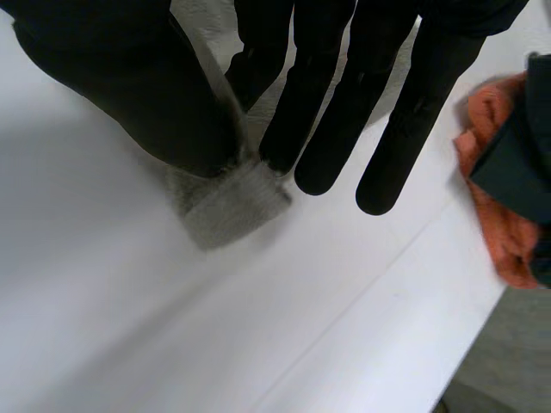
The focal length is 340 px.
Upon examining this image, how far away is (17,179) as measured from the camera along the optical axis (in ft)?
0.509

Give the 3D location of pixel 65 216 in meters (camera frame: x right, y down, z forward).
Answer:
(-0.100, 0.006, 0.163)

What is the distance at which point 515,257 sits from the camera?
33.5 centimetres

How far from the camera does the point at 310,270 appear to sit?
0.769 ft

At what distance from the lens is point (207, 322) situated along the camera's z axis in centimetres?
19.3

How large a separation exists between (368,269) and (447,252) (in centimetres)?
10.8

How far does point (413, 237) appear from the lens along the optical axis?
0.975 feet

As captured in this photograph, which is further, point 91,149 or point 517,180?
point 517,180

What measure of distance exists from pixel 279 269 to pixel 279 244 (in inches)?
0.64

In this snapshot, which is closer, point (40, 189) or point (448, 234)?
point (40, 189)

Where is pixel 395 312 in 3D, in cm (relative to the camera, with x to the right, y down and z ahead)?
(10.0, 8.9, 27.4)

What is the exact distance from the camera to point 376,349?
0.259 m

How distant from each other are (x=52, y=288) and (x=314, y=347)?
160 millimetres

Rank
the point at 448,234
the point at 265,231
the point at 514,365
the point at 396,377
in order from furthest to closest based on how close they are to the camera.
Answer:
the point at 514,365 → the point at 448,234 → the point at 396,377 → the point at 265,231

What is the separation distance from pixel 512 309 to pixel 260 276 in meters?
0.963

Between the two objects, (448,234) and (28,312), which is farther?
(448,234)

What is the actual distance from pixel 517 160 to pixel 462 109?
10.1 cm

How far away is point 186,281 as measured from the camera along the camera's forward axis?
18.9 centimetres

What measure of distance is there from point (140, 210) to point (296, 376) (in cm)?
14.4

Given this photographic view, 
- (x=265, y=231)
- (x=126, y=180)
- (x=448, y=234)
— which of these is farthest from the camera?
(x=448, y=234)

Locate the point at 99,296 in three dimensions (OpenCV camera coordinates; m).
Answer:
(-0.085, 0.046, 0.166)

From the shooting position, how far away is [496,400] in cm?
101.2

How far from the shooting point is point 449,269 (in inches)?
12.54
